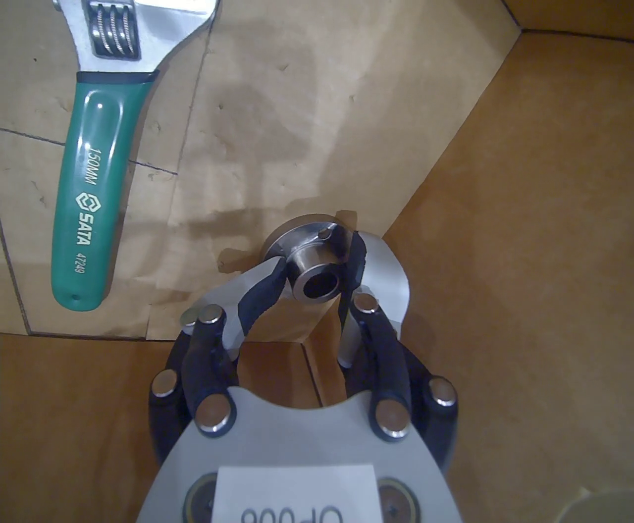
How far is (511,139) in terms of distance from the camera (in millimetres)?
90

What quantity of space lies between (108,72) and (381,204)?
0.118 meters

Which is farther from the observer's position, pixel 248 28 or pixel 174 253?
pixel 174 253

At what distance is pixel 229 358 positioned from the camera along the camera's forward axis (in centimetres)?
7.7

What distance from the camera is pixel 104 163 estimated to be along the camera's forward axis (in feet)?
0.254

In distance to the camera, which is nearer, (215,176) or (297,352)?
(215,176)

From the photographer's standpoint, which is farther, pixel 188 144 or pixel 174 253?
pixel 174 253

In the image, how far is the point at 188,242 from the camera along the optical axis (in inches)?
4.33

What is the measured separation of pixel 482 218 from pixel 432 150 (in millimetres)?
41

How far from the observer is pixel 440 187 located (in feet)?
0.381

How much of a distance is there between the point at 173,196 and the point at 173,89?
1.51 inches

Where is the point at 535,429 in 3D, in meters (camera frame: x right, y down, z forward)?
(0.075, 0.058, 0.068)

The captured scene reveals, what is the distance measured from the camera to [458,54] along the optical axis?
8.6 cm

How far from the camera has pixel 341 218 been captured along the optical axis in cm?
12.4

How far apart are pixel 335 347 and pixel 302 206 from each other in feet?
0.334

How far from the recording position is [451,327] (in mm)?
100

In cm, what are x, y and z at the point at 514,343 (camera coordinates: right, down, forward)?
(7.5, 3.2, 7.9)

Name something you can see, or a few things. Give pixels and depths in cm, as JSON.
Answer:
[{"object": "flanged metal hub", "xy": [312, 260], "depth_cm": 11.5}, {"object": "green-handled wrench", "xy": [89, 197], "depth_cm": 8.2}]
